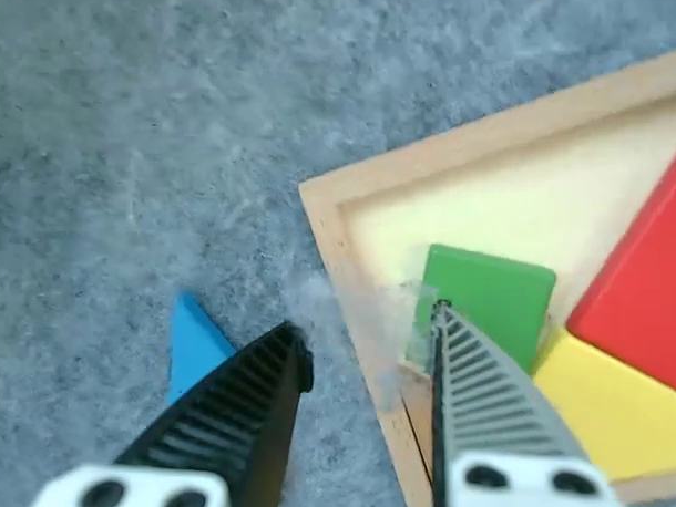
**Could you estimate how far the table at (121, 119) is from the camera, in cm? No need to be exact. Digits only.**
16

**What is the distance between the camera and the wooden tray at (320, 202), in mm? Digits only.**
145

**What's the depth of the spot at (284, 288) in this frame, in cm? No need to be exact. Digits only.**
16

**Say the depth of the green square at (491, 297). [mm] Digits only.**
139

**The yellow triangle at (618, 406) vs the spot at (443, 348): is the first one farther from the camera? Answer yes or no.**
Yes

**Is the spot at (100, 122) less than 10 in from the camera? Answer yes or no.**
Yes

